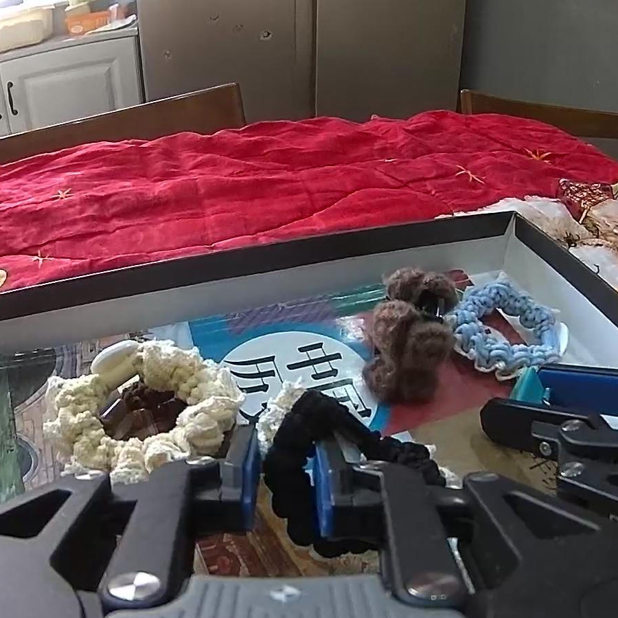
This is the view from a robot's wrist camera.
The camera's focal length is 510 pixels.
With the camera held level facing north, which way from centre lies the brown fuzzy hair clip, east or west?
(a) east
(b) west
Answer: a
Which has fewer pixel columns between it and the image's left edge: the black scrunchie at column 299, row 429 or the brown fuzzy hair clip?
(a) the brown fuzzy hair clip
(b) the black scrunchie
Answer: b
